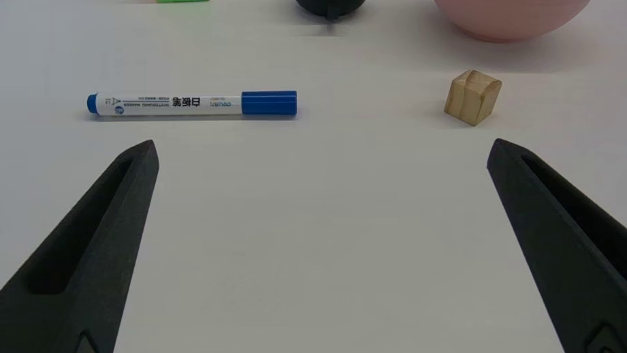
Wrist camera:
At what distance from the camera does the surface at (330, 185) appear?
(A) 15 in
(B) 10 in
B
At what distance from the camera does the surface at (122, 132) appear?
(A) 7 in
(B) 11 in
B
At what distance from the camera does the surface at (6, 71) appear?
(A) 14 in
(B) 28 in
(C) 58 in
A
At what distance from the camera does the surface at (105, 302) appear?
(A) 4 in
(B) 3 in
B
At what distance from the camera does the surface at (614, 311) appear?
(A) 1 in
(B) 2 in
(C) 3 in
C
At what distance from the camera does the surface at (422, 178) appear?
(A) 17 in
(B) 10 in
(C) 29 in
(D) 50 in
B
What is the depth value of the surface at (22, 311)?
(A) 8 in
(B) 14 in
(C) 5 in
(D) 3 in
D
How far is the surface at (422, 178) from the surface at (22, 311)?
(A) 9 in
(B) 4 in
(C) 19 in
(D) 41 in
A
